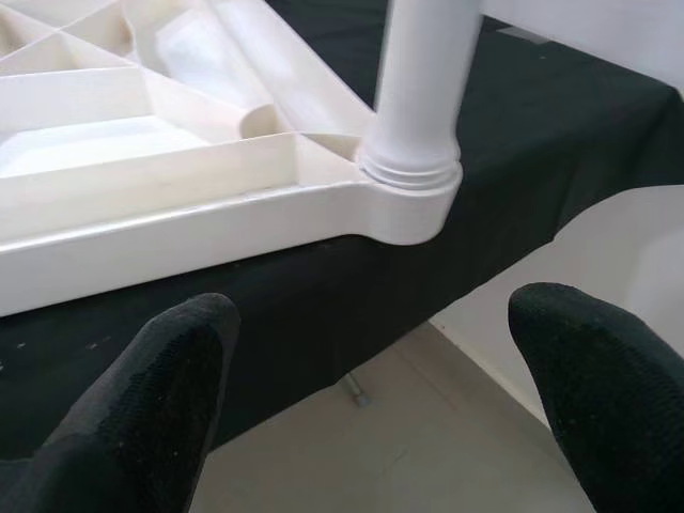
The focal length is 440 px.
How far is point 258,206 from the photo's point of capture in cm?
22.0

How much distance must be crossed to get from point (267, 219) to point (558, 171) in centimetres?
28.9

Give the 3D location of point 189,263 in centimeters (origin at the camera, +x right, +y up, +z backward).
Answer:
(-8.3, -0.4, -22.9)

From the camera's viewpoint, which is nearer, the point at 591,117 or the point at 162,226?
the point at 162,226

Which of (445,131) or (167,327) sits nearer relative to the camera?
(167,327)

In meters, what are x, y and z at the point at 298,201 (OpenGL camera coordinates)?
(-0.025, 0.028, -0.227)

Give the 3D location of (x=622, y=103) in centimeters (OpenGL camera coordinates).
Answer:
(28.2, 15.8, -44.7)

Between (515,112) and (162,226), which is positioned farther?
(515,112)

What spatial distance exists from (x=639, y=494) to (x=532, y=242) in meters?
0.382

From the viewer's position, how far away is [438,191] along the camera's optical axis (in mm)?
236

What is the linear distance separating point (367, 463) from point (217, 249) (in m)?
0.715

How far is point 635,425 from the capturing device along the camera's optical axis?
66mm

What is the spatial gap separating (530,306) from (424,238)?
16.6 centimetres

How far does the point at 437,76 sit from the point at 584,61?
407 millimetres

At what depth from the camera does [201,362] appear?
7.9 cm

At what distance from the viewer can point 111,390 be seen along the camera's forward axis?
0.064 metres

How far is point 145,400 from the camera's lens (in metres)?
0.064

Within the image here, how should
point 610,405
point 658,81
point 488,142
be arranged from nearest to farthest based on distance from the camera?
point 610,405 → point 488,142 → point 658,81

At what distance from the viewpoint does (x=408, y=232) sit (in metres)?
0.251

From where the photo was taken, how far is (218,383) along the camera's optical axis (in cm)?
8.7

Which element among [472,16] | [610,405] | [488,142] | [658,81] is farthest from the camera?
[658,81]

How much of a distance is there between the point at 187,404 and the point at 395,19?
0.187m

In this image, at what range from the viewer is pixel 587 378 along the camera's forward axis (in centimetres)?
7.6
